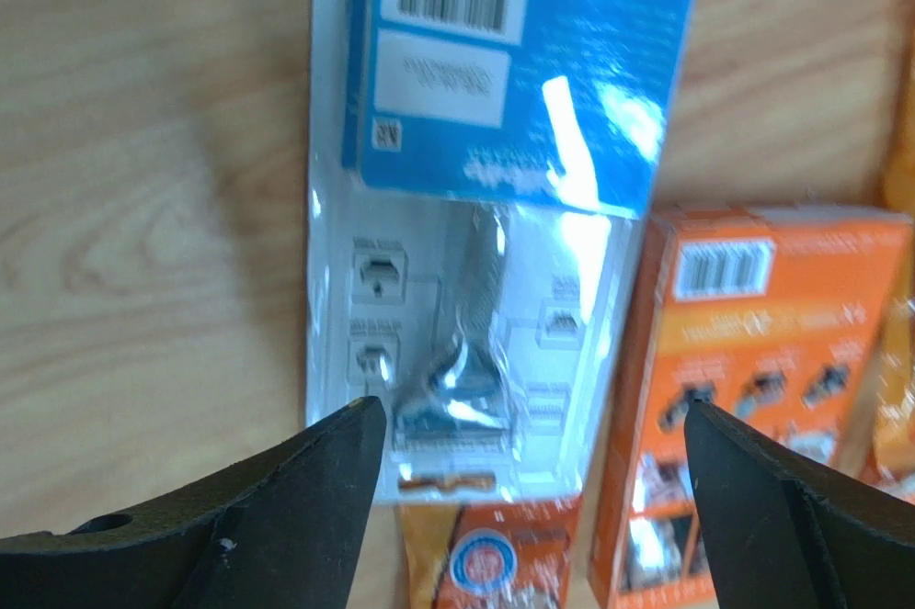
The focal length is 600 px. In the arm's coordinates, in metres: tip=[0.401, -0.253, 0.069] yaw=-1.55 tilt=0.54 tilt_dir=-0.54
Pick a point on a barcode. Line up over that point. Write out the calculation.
Barcode: pixel (726, 265)
Going straight down, the gripper lands at: (486, 330)
Gap right in the picture ≈ 0.073 m
Gap up in the picture ≈ 0.021 m
Picture right, in the arm's axes = (cos(yaw), sin(yaw)) = (cos(-1.55), sin(-1.55)) = (0.021, -1.000)
Picture up, in the arm's axes = (-sin(yaw), cos(yaw)) = (1.000, 0.021)
Move = gap right × picture right + gap up × picture up = 0.073 × (0.021, -1.000) + 0.021 × (1.000, 0.021) = (0.023, -0.073) m
Target = tip + move = (0.401, -0.253) + (0.023, -0.073) = (0.424, -0.326) m
Distance to move = √(0.023² + (-0.073)²) = 0.077 m
Lined up before the move (within 0.02 m)? 0.077 ≥ 0.02, so no
